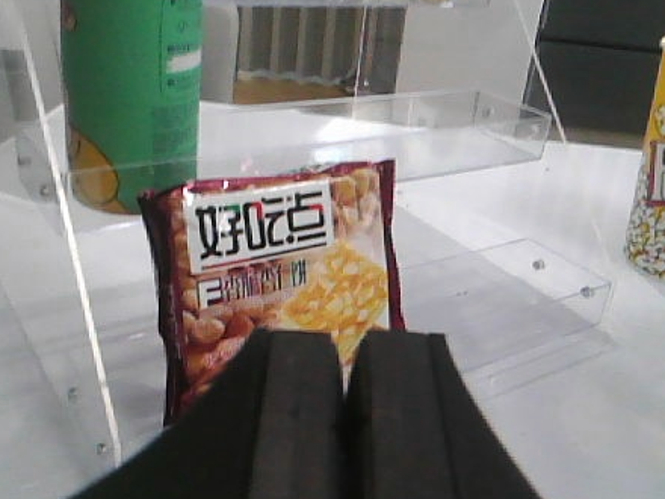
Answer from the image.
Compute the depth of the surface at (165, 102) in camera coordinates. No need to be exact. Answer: The depth is 14in.
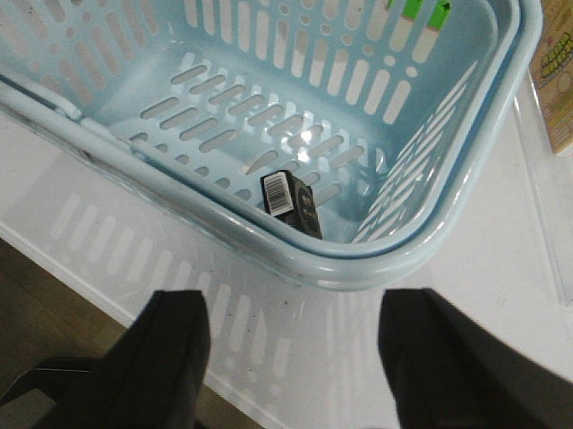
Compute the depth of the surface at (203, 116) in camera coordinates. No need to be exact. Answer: The depth is 16in.
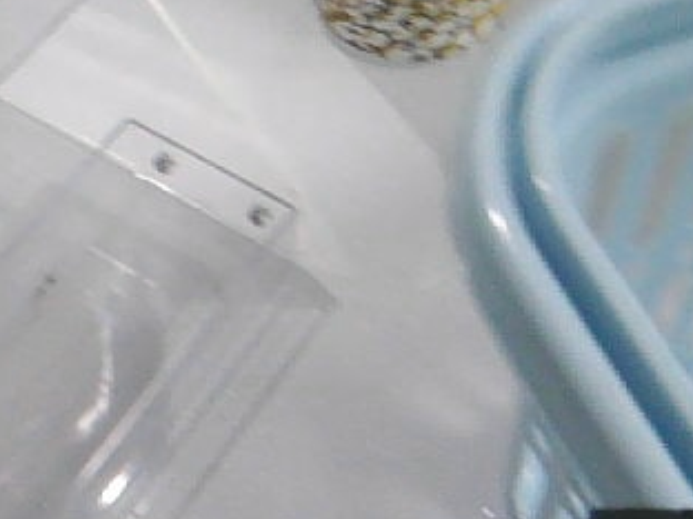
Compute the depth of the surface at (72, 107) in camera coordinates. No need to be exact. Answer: The depth is 18in.
